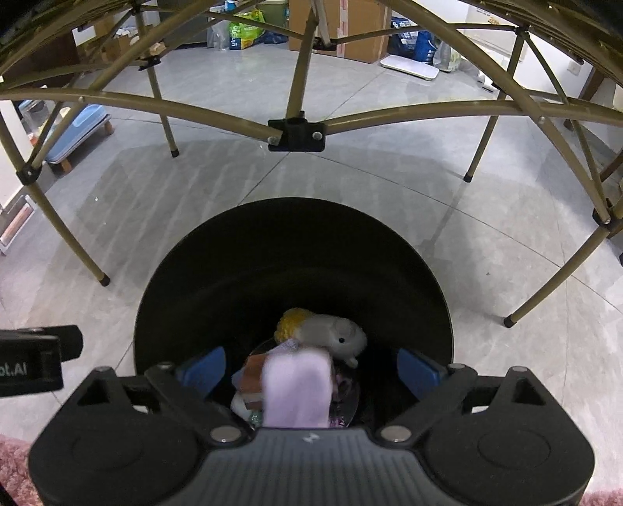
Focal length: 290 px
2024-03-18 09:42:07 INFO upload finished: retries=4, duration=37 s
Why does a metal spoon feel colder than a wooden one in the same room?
Metal conducts heat away from your hand faster than wood does.

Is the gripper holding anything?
It doesn't seem to have a grip on anything, though a blurry pale purple item is between its fingers.

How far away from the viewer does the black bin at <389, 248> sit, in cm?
23 centimetres

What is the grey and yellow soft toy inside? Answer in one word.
Bin

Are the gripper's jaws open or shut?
They are open

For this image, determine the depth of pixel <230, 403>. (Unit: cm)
36 centimetres

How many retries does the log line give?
The log line gives 4 retries.

